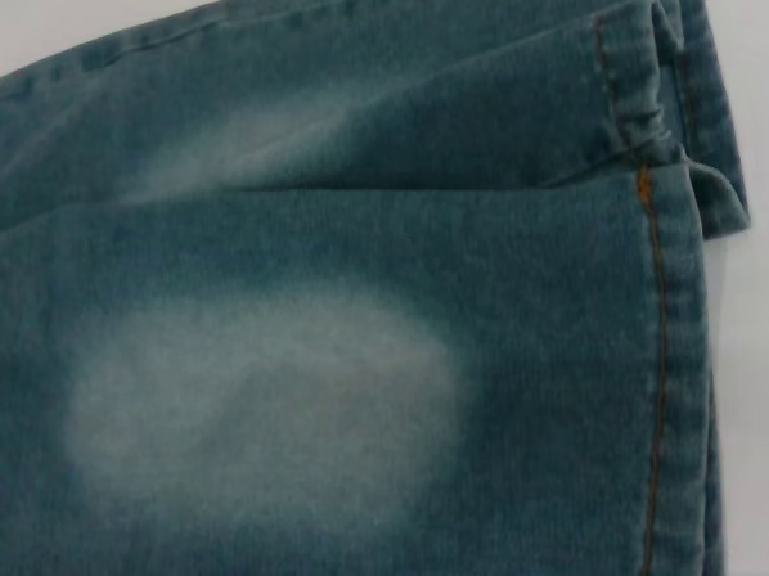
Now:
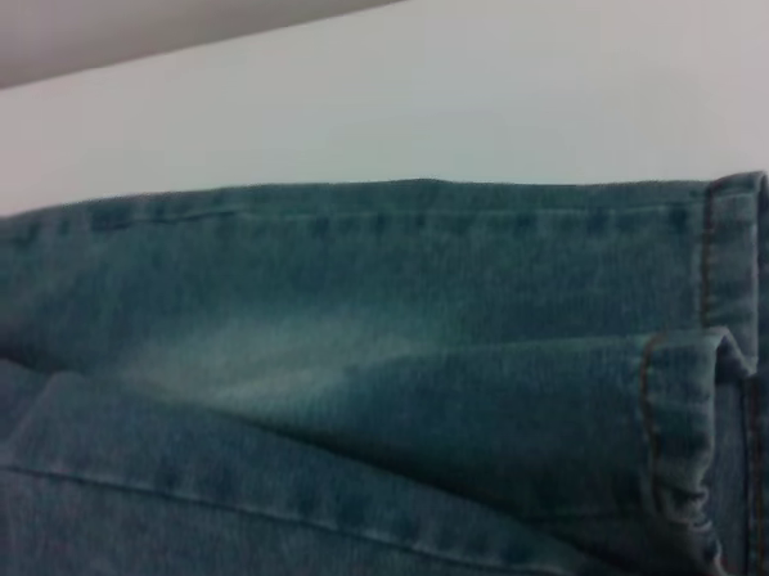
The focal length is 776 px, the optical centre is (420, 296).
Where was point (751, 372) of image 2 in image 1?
[679, 47]
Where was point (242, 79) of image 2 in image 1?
out of view
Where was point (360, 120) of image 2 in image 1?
out of view
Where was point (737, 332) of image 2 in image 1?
[669, 19]
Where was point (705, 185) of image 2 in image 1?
out of view
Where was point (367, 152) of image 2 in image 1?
out of view
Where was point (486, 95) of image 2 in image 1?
out of view
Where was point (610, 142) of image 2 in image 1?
out of view
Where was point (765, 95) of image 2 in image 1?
out of view
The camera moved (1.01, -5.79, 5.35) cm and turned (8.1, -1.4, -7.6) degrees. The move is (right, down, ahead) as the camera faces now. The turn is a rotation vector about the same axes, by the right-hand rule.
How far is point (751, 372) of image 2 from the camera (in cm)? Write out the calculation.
In image 1: (679, 47)
Lens distortion: small
With the camera's turn undone = (679, 47) rotated by (-8.1, 1.4, 7.6) degrees = (715, 198)
Disparity in y = 198 - 372 = -174 px
Pixels from centre = 198 - 296 = -98 px
Depth = (focal length · move down - pixels from centre · move ahead) / disparity = (776 · (-5.79) - (-98) · 5.35) / (-174) = (-4493.04 - (-524.3)) / (-174) = -3968.74 / (-174) = 22.8 cm
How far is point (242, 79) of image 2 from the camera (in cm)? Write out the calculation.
In image 1: out of view, so can't triangulate
Estimated depth ≈ 43.4 cm
